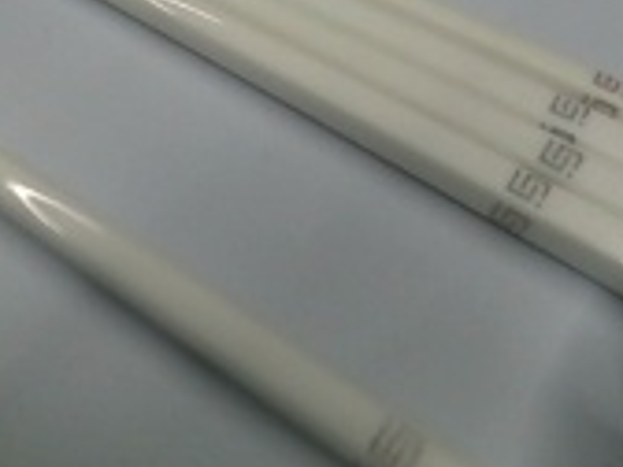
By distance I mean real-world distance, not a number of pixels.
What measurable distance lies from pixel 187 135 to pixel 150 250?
20mm

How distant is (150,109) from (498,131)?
51mm

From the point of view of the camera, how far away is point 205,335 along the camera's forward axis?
104 mm

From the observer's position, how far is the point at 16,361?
98 mm

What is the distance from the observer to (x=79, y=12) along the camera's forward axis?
0.421 ft

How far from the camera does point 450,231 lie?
0.12m

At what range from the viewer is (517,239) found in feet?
0.39

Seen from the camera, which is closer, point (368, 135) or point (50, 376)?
point (50, 376)

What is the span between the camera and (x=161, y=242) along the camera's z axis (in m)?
0.11

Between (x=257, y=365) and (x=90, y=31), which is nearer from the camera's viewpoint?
(x=257, y=365)

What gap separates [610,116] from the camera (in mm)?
125

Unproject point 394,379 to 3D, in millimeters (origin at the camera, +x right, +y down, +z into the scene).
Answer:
(10, 19, 105)

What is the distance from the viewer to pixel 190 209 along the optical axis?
0.11m

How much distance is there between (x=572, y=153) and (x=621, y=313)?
23 mm

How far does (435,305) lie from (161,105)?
1.97 inches

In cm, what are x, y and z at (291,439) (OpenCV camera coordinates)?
(-0.3, 2.5, 10.0)

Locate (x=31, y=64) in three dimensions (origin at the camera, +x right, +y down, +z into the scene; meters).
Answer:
(-0.044, -0.027, 0.122)

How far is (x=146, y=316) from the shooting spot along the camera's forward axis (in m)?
0.10

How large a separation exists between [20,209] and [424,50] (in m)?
0.07

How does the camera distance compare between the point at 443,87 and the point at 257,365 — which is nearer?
the point at 257,365
